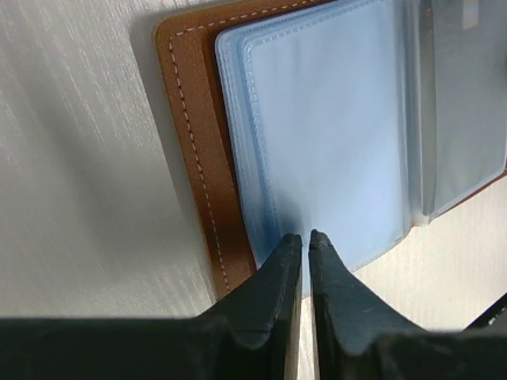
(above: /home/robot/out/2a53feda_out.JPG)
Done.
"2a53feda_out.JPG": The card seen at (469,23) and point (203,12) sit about 99 mm from each other.
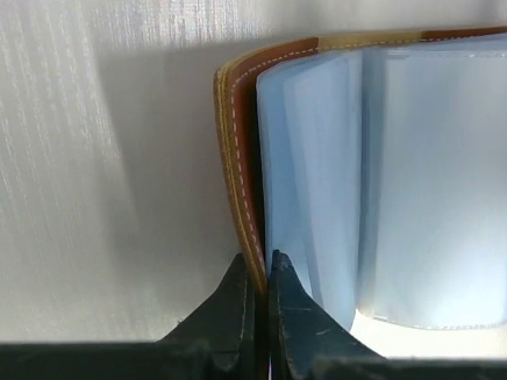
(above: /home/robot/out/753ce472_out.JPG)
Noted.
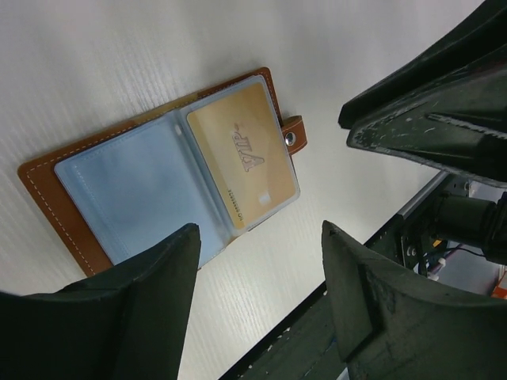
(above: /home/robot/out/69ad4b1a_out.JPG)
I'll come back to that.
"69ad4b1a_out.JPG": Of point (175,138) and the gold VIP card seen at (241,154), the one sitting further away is the gold VIP card seen at (241,154).
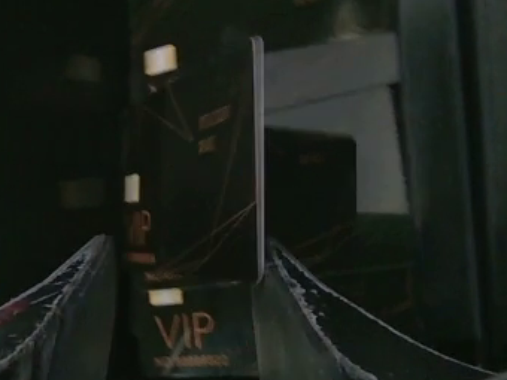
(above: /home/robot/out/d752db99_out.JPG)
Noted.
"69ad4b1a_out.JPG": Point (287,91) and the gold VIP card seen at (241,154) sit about 68 mm from each other.
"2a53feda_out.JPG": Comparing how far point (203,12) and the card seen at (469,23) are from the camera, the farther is the card seen at (469,23).
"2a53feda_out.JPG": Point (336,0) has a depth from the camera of 125 mm.
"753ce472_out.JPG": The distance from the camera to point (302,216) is 117 mm.
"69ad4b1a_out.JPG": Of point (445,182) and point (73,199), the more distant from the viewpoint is point (445,182).
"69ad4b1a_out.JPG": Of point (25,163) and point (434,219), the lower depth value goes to point (25,163).
